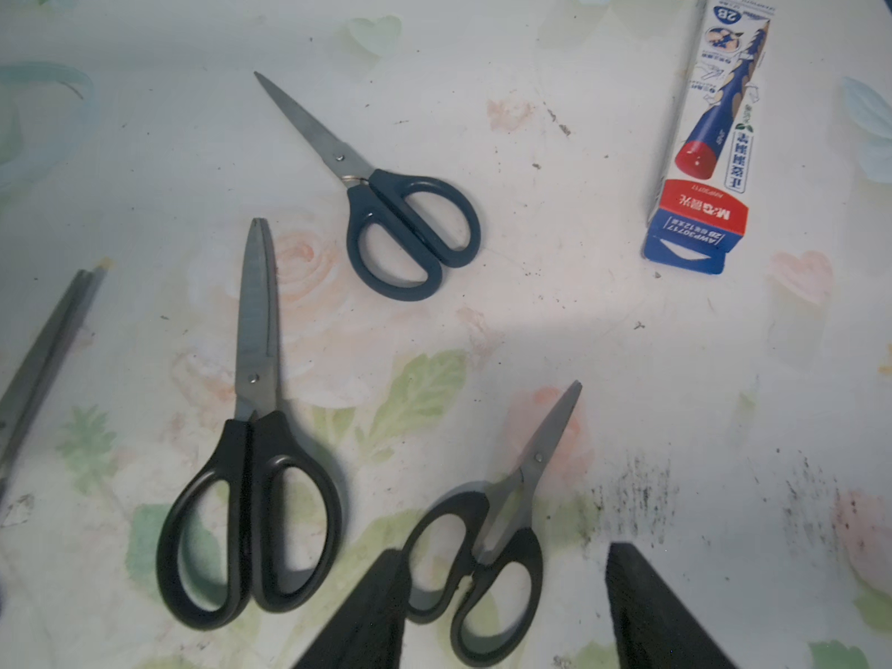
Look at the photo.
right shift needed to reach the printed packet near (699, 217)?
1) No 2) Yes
2) Yes
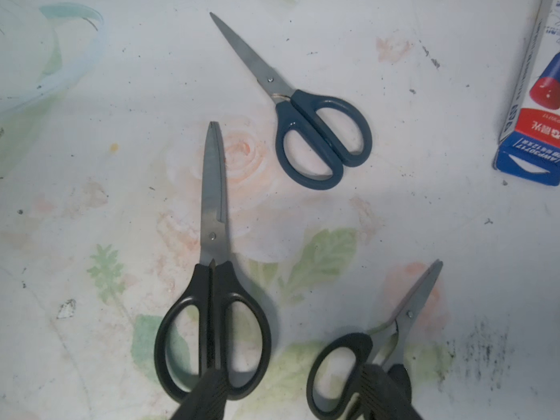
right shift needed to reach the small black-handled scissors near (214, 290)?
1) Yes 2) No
2) No
